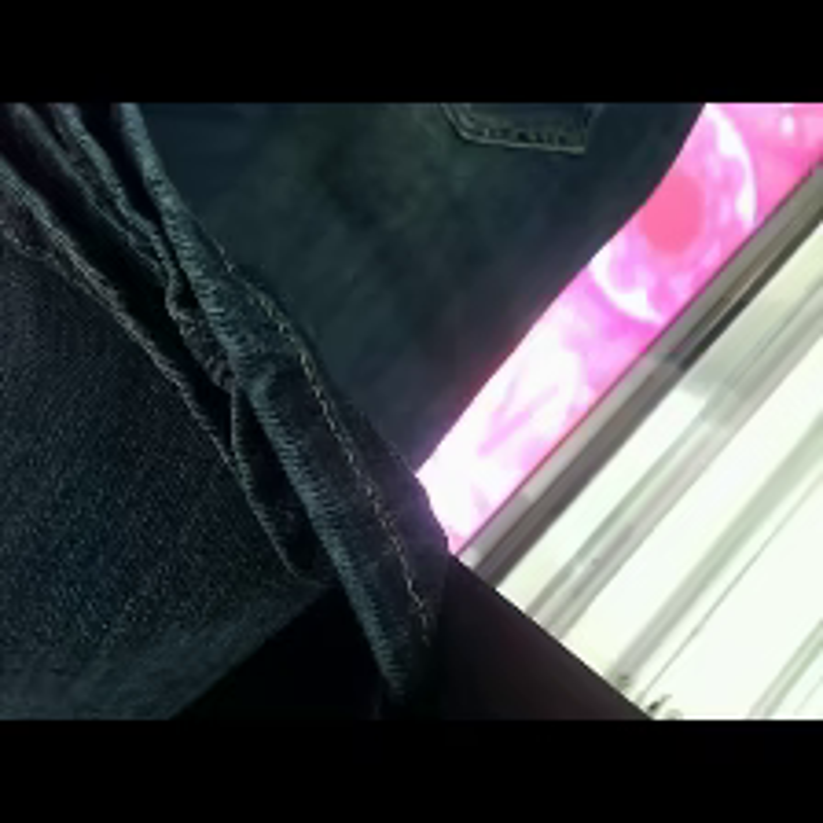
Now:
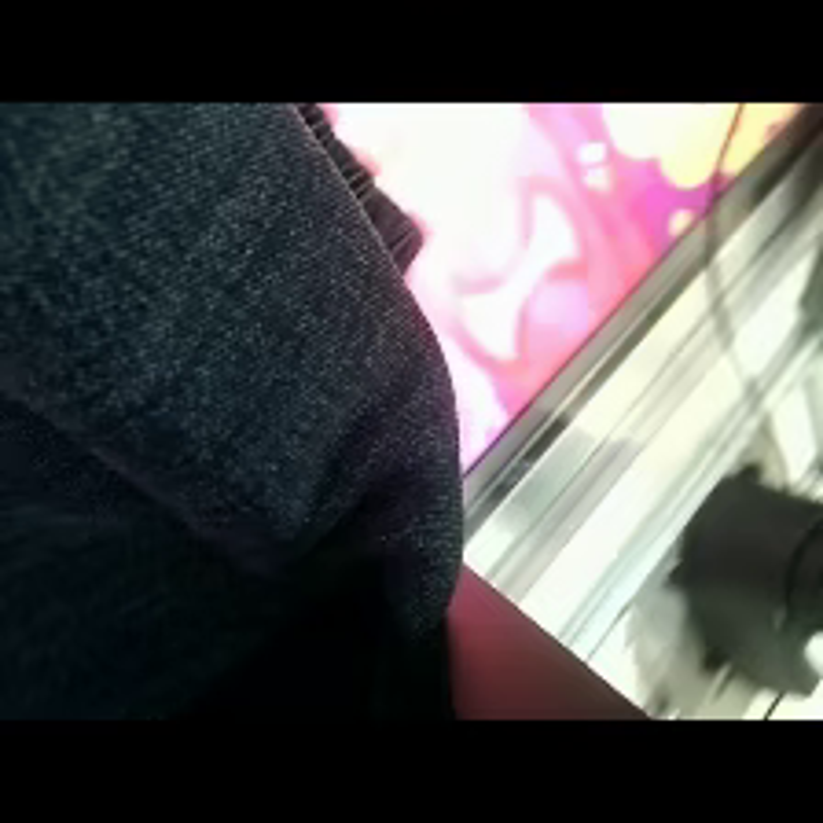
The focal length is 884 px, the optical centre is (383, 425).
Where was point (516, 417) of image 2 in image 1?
[733, 249]
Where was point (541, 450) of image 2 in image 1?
[760, 284]
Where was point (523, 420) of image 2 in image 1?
[740, 253]
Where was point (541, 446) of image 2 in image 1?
[760, 280]
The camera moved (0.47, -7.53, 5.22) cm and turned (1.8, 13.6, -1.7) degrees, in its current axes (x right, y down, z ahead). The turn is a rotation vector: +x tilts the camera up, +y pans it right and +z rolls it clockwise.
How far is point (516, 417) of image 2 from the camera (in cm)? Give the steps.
Match in image 1: (733, 249)
Lens distortion: small
Corrected for the turn = (733, 249) rotated by (-1.8, -13.6, 1.7) degrees = (510, 294)
Disparity in y = 294 - 417 = -123 px
Pixels from centre = 294 - 425 = -131 px
Depth = (focal length * move down - pixels from centre * move ahead) / disparity = (884 * (-7.53) - (-131) * 5.22) / (-123) = (-6656.52 - (-683.82)) / (-123) = -5972.7 / (-123) = 48.6 cm
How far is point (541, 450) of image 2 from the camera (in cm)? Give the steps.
Match in image 1: (760, 284)
Lens distortion: small
Corrected for the turn = (760, 284) rotated by (-1.8, -13.6, 1.7) degrees = (533, 328)
Disparity in y = 328 - 450 = -122 px
Pixels from centre = 328 - 425 = -97 px
Depth = (focal length * move down - pixels from centre * move ahead) / disparity = (884 * (-7.53) - (-97) * 5.22) / (-122) = (-6656.52 - (-506.34)) / (-122) = -6150.18 / (-122) = 50.4 cm
